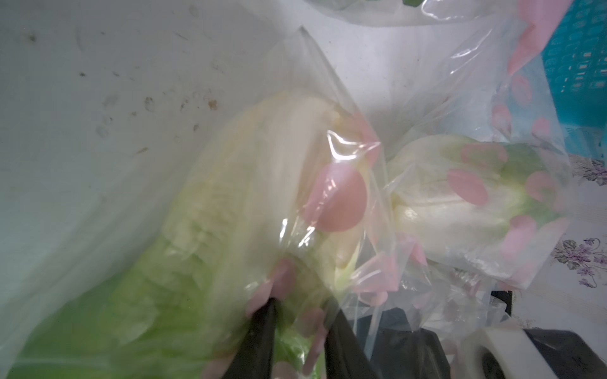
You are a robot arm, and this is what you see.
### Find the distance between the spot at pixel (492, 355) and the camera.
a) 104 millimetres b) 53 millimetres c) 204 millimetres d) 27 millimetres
a)

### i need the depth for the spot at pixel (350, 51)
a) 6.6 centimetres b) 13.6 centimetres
b)

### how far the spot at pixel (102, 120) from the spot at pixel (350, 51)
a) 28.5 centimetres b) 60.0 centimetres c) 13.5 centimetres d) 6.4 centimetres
c)

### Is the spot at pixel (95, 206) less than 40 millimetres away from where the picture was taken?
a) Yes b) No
b)

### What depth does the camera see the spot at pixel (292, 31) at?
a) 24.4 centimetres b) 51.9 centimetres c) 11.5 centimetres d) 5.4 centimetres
c)

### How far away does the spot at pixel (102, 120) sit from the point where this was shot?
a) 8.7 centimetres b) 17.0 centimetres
a)

